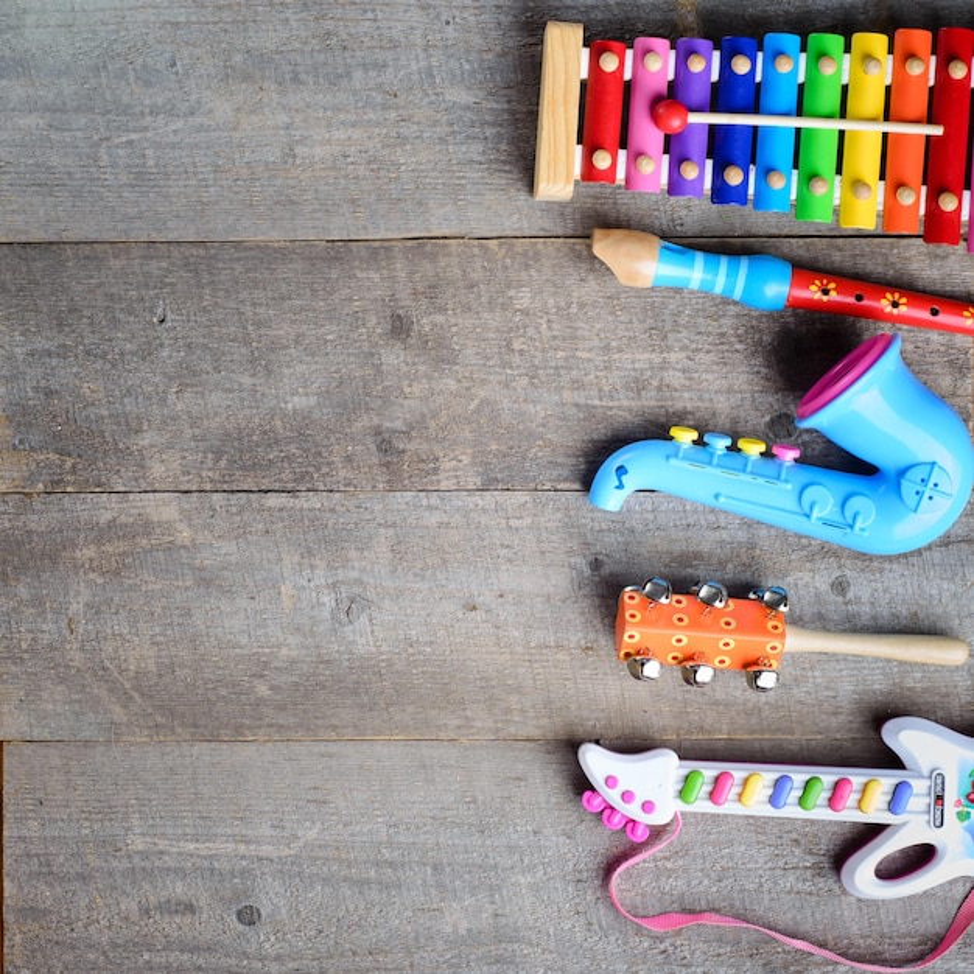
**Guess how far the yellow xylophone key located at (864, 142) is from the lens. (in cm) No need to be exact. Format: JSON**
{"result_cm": 84}

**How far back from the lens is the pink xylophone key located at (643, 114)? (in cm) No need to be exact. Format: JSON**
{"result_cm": 84}

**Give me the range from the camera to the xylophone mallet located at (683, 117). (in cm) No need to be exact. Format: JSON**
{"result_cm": 83}

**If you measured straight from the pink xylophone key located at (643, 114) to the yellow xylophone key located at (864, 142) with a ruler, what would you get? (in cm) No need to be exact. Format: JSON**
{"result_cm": 12}

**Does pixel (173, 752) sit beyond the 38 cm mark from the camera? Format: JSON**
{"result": true}

